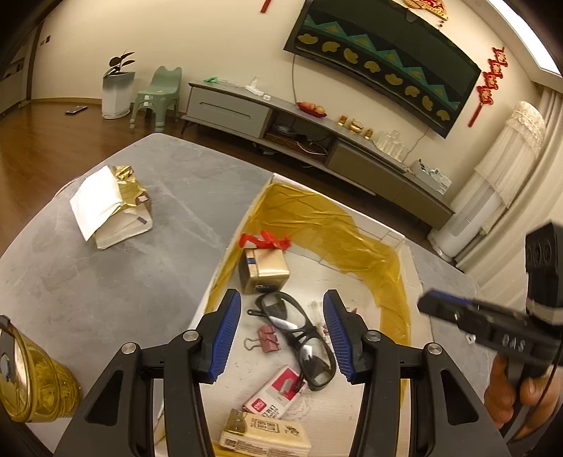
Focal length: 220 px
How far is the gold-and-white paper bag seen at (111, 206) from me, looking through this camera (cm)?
Roughly 21.7 cm.
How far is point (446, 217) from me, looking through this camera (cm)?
Roughly 142.8 cm.
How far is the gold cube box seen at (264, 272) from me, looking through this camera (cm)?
Roughly 25.6 cm.
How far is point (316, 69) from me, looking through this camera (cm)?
Roughly 123.4 cm.
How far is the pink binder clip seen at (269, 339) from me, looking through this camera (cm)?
Roughly 24.1 cm.
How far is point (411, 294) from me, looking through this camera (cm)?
Roughly 23.3 cm.
